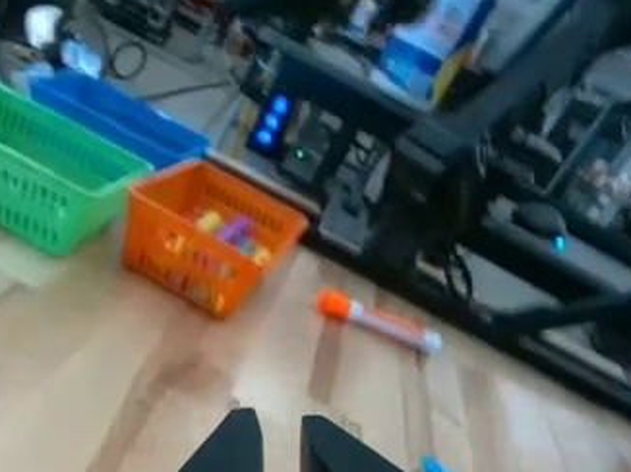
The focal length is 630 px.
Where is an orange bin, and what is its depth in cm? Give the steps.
Position in the image: (179, 256)
Endpoints: (129, 191), (266, 269)
Apparent size = √((266 − 129)² + (269 − 191)²) = 158 px
Actual size ≈ 10.4 cm
Depth = focal length × actual size ÷ apparent size = 630 × 10.4 ÷ 158 = 41.5 cm
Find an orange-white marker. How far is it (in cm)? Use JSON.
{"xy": [337, 306], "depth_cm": 53.3}
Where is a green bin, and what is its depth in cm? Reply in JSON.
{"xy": [12, 159], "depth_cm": 38.6}
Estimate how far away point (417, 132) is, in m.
0.61
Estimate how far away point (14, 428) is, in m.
0.28
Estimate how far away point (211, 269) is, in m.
0.43
